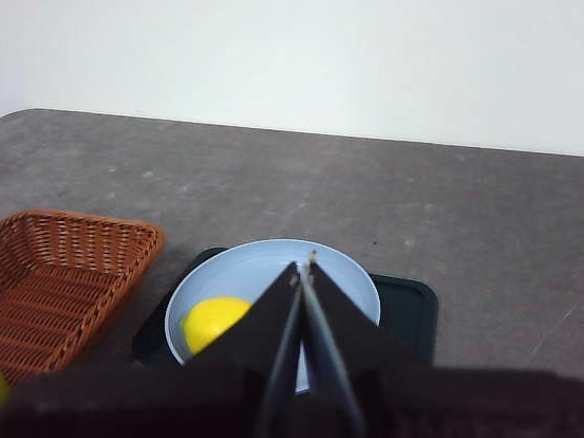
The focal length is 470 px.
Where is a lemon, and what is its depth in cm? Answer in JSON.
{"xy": [212, 315], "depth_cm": 39.5}
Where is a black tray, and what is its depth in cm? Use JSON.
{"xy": [407, 299], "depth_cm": 48.2}
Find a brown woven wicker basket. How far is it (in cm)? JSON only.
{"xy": [43, 281], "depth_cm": 51.8}
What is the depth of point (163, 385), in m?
0.055
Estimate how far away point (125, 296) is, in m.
0.447
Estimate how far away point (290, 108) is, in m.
0.838
